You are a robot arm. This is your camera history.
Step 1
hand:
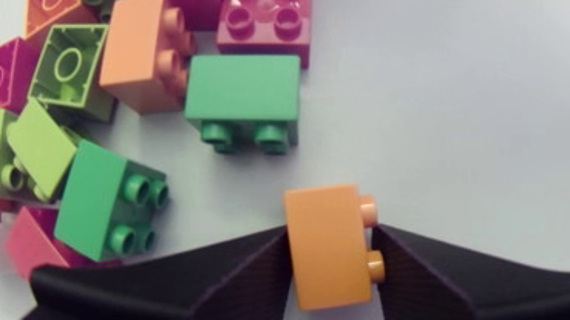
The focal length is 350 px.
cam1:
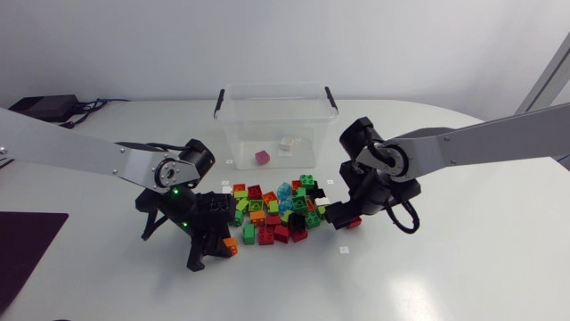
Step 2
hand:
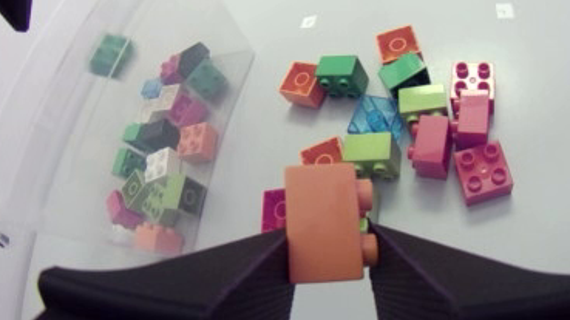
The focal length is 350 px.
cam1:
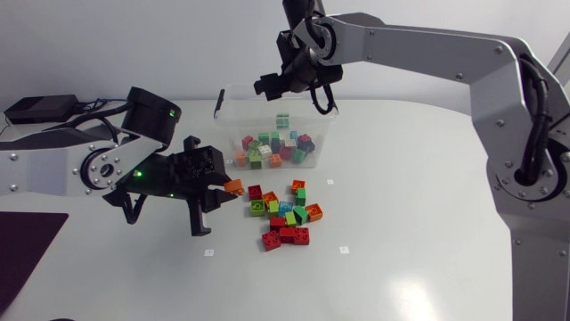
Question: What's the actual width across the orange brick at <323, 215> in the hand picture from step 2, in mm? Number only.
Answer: 18

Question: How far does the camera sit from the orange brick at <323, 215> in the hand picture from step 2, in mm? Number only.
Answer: 88

